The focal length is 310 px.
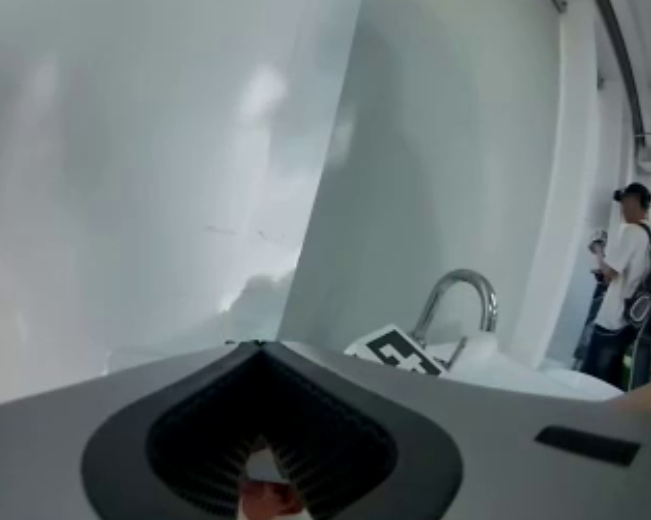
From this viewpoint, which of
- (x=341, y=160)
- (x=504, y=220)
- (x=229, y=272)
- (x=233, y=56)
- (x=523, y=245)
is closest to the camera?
(x=233, y=56)

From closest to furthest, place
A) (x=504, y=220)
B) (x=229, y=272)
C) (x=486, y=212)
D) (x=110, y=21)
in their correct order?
(x=110, y=21) → (x=229, y=272) → (x=486, y=212) → (x=504, y=220)

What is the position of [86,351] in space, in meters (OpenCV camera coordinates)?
(-0.299, 0.134, 0.333)

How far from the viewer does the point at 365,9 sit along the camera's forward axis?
60.3 cm

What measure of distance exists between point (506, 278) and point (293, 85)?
138.5cm

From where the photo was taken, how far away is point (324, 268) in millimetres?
721

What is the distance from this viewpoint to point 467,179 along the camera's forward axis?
100.2cm

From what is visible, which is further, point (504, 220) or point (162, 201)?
point (504, 220)

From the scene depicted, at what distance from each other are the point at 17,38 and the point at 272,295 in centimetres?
48.2

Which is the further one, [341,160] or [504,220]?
[504,220]

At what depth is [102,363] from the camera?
350 millimetres

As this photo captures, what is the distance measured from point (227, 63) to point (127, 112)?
5.68 inches

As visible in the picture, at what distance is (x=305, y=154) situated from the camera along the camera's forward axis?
0.440 meters

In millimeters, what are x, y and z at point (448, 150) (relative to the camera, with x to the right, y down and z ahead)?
(382, -316, 904)

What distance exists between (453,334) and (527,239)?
0.693 m

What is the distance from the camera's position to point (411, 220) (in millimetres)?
867

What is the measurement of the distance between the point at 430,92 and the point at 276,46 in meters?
0.591

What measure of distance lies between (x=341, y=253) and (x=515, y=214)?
39.43 inches

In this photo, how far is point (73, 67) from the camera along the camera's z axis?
0.745 feet

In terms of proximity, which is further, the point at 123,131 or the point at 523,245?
the point at 523,245

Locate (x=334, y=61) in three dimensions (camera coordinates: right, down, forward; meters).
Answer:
(0.026, -0.303, 0.424)

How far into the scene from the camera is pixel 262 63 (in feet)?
1.178

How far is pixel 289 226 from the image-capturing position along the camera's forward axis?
0.459 m
